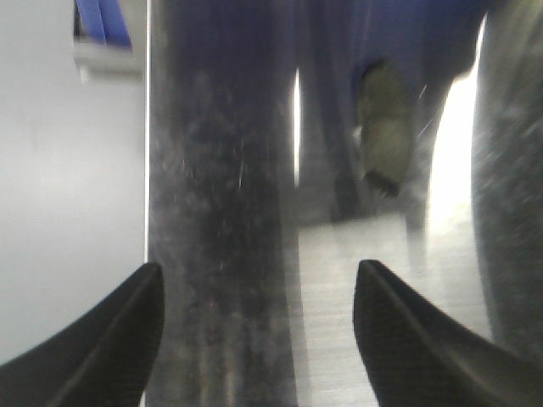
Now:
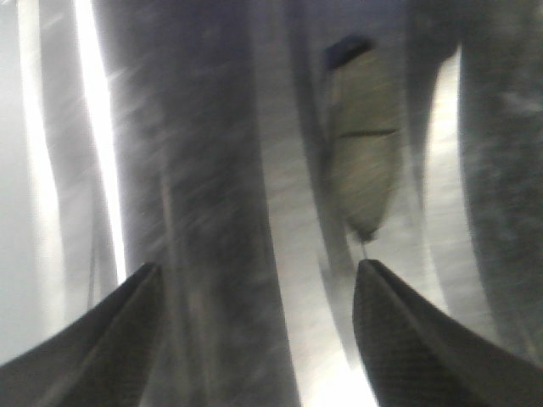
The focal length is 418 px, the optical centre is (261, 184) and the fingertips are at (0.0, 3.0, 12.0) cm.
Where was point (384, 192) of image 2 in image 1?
[402, 158]
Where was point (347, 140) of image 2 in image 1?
[370, 120]
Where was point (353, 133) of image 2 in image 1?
[375, 114]
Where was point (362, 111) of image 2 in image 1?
[382, 101]
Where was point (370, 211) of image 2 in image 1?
[390, 173]
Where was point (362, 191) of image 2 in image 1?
[384, 156]
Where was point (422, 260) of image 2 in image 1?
[434, 217]
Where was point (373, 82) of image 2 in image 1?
[390, 85]
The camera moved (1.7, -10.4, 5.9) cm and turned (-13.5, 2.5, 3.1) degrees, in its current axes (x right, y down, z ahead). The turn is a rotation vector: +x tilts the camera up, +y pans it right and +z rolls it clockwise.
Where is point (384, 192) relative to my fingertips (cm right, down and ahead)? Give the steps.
Same point in image 1: (402, 158)
Lens distortion: small
Without the rotation = (402, 158) rotated by (13.5, -2.5, -3.1) degrees = (383, 49)
Shift in y = 49 - 192 = -143 px
Pixels from centre = 49 - 184 = -135 px
Depth = (focal length * move down - pixels from centre * move ahead) / shift = (418 * (-10.4) - (-135) * 5.9) / (-143) = (-4347.2 - (-796.5)) / (-143) = -3550.7 / (-143) = 24.8 cm
Right of the camera = (x - centre x) * depth / focal length = (384 - 261) * 24.8 / 418 = 7.3 cm
Down from the camera = (y - centre y) * depth / focal length = (192 - 184) * 24.8 / 418 = 0.5 cm
From the fingertips = (right, down, depth) - fingertips = (7.3, 0.5, 24.8) - (0.0, 3.0, 12.0) = (7.3, -2.5, 12.8) cm
Between the fingers? no
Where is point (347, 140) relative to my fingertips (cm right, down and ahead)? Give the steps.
Same point in image 1: (370, 120)
Lens distortion: small
Without the rotation = (370, 120) rotated by (13.5, -2.5, -3.1) degrees = (351, 9)
Shift in y = 9 - 140 = -131 px
Pixels from centre = 9 - 184 = -175 px
Depth = (focal length * move down - pixels from centre * move ahead) / shift = (418 * (-10.4) - (-175) * 5.9) / (-131) = (-4347.2 - (-1032.5)) / (-131) = -3314.7 / (-131) = 25.3 cm
Right of the camera = (x - centre x) * depth / focal length = (347 - 261) * 25.3 / 418 = 5.2 cm
Down from the camera = (y - centre y) * depth / focal length = (140 - 184) * 25.3 / 418 = -2.7 cm
From the fingertips = (right, down, depth) - fingertips = (5.2, -2.7, 25.3) - (0.0, 3.0, 12.0) = (5.2, -5.7, 13.3) cm
Between the fingers? no
